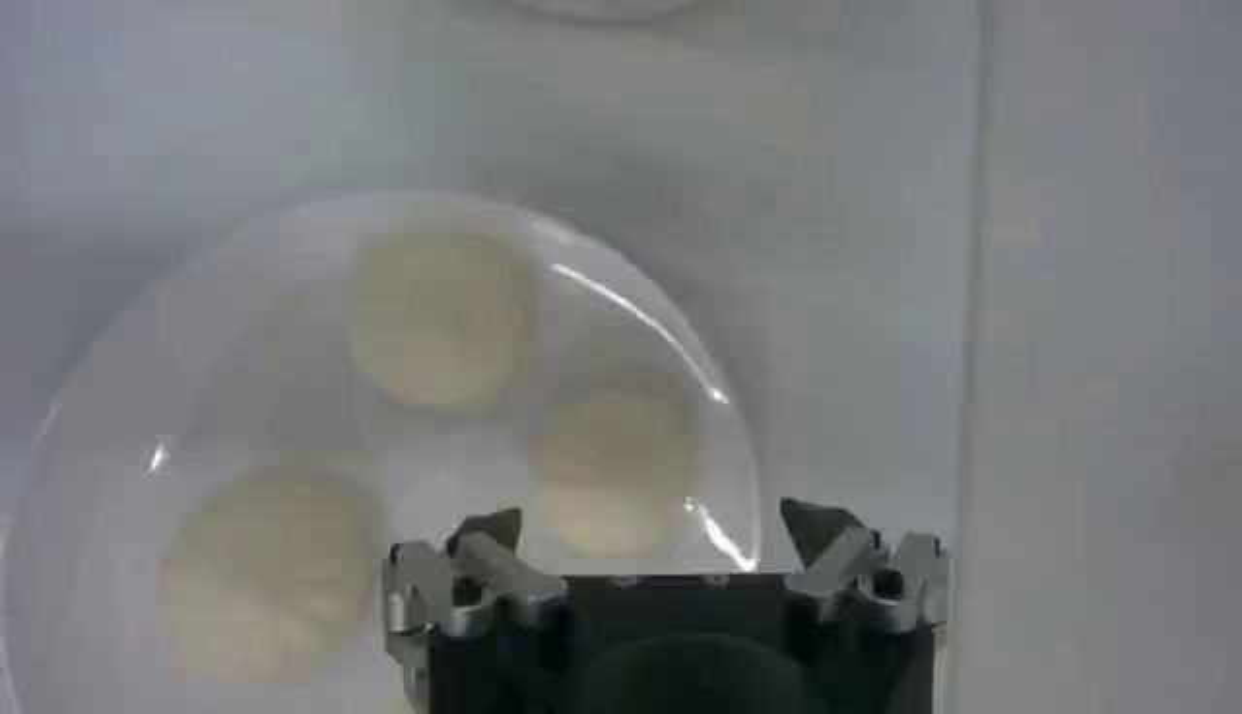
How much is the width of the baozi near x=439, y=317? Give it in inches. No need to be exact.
3 inches

